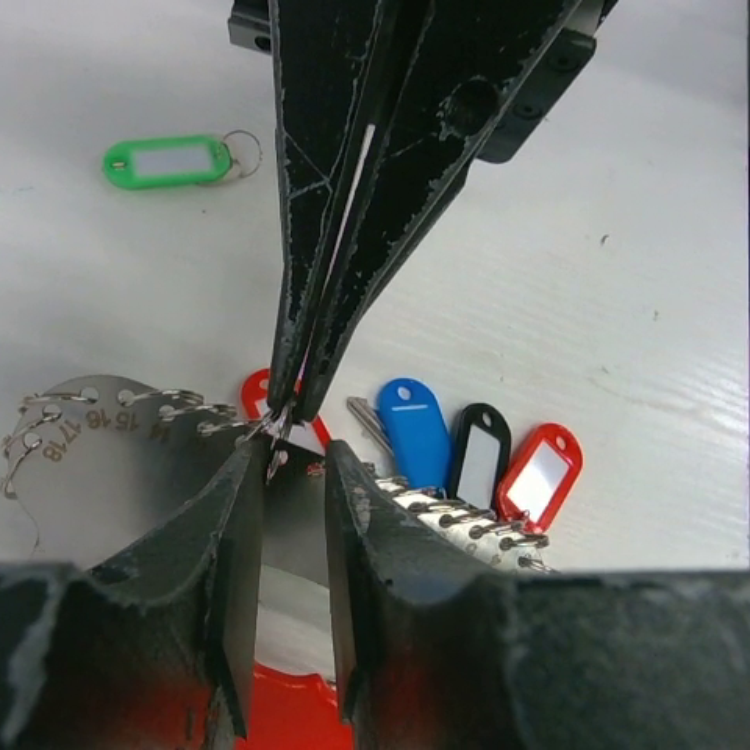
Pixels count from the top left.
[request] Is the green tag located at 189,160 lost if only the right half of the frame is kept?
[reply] yes
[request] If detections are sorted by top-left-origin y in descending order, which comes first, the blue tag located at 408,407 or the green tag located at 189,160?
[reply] the blue tag
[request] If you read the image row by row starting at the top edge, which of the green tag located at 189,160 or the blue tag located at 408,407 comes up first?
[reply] the green tag
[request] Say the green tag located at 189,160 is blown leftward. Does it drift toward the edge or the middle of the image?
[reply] the edge
